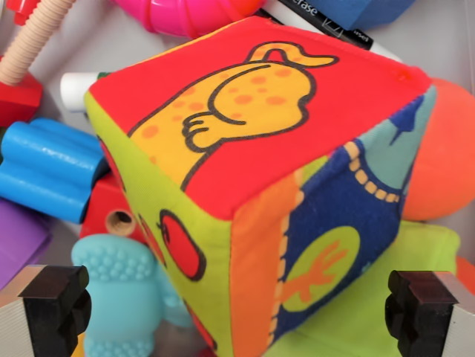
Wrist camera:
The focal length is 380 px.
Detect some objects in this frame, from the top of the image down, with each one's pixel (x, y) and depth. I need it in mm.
- dry erase marker: [300, 14]; 163 mm
- beige ribbed tube: [48, 15]; 157 mm
- pink plastic toy: [192, 18]; 153 mm
- dry erase marker: [73, 86]; 175 mm
- red wooden block: [19, 103]; 169 mm
- blue block: [48, 166]; 167 mm
- colorful fabric cube: [267, 166]; 85 mm
- orange ball: [442, 182]; 142 mm
- red wooden block: [109, 211]; 173 mm
- purple block: [25, 234]; 174 mm
- light blue rubber toy: [130, 293]; 173 mm
- lime green fabric block: [353, 324]; 135 mm

